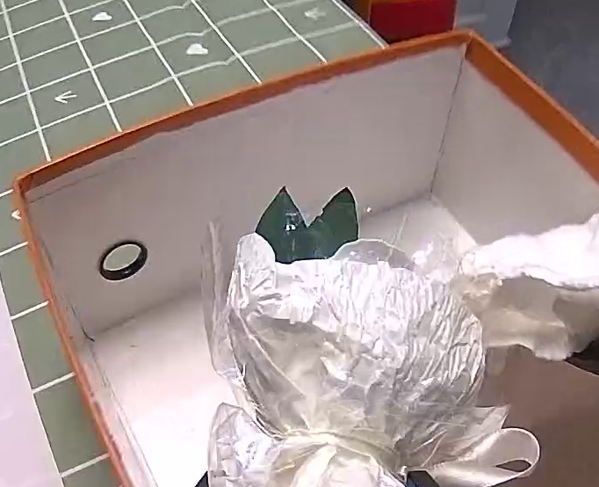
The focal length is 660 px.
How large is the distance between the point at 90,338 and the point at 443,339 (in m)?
0.21

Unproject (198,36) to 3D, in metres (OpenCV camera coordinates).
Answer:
(-0.075, -0.156, 0.472)

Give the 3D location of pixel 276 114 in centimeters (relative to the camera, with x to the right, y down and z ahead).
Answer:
(-1.0, -5.4, 26.9)

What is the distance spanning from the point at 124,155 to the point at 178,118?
0.03 metres

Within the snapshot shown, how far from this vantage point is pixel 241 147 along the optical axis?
273mm

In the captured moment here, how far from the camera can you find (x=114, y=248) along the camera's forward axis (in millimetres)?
279

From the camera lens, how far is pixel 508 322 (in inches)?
6.72

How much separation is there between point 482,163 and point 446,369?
7.65 inches

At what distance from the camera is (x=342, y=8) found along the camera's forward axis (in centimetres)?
49.5

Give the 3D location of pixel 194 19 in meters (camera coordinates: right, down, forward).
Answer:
(-0.082, -0.176, 0.488)

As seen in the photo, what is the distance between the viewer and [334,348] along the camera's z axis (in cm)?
14.0

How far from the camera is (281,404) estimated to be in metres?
0.14

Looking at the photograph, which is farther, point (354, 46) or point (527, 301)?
point (354, 46)

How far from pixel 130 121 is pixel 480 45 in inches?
9.01

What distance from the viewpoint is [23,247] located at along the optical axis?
0.35 m

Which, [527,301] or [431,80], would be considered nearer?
[527,301]

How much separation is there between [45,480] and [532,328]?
0.22 m

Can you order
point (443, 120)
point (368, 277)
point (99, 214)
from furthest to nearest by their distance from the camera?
1. point (443, 120)
2. point (99, 214)
3. point (368, 277)

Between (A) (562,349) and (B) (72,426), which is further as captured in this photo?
(B) (72,426)

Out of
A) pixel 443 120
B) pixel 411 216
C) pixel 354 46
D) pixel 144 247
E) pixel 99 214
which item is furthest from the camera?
pixel 354 46

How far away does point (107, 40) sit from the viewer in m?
0.47

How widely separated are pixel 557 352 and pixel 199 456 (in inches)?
6.86

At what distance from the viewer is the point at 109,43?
1.547ft
